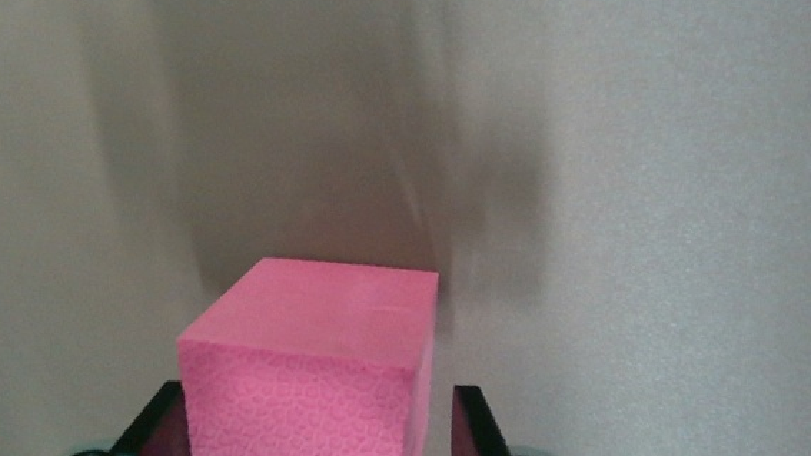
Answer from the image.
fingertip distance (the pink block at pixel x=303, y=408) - 4.2 centimetres.
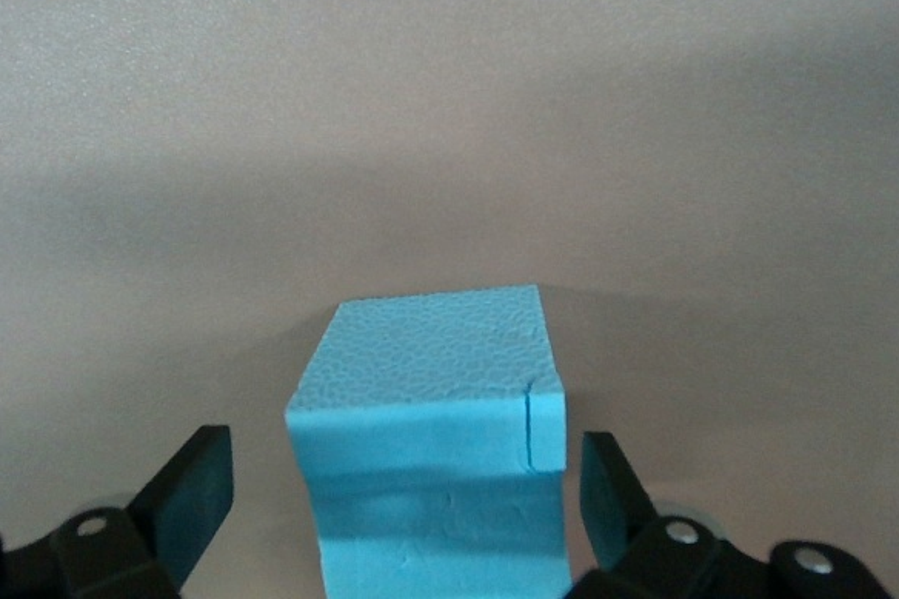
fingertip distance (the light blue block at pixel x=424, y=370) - 4.3 centimetres.
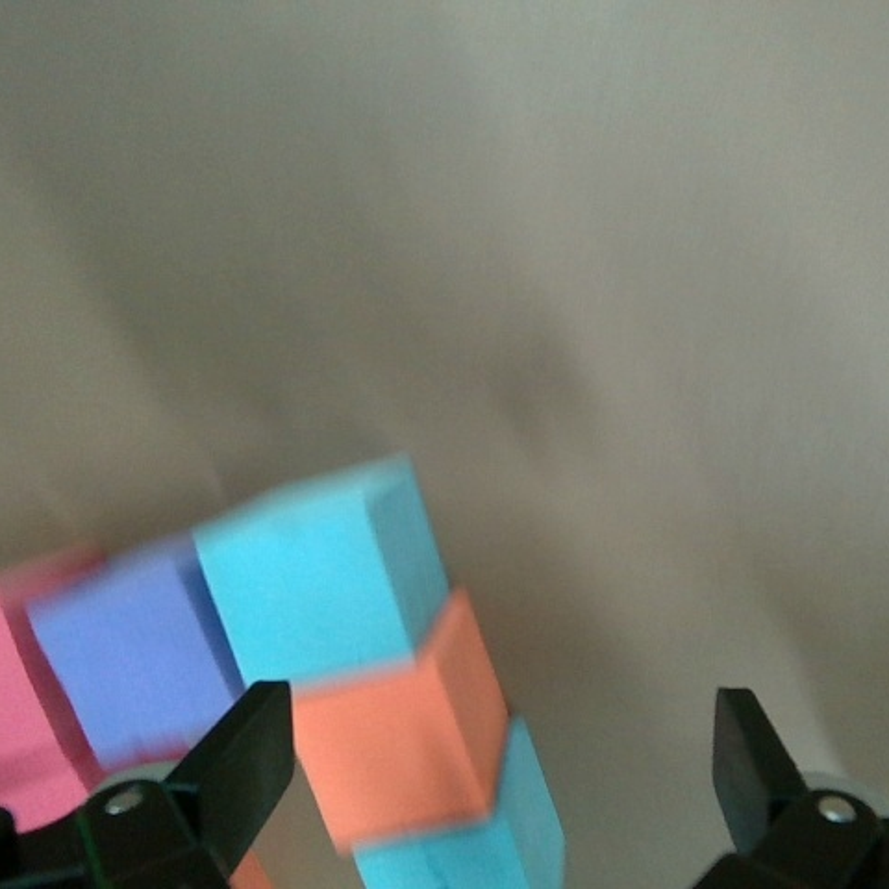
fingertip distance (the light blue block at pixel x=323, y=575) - 9.7 centimetres.
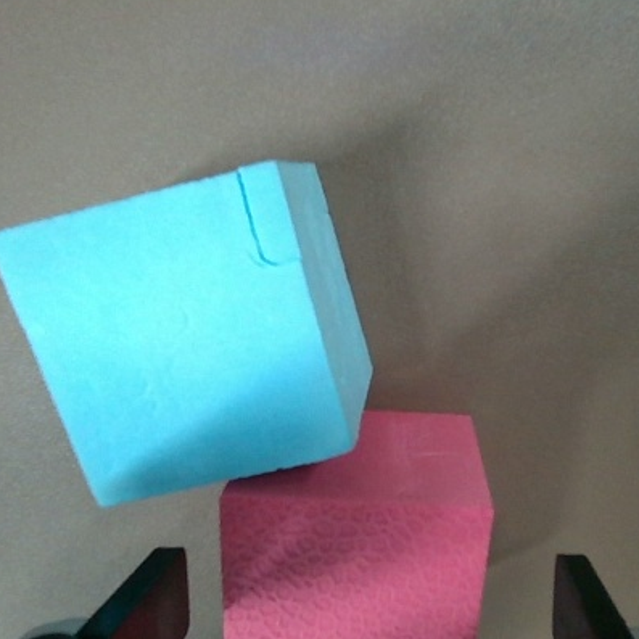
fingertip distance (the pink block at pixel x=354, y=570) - 2.9 centimetres.
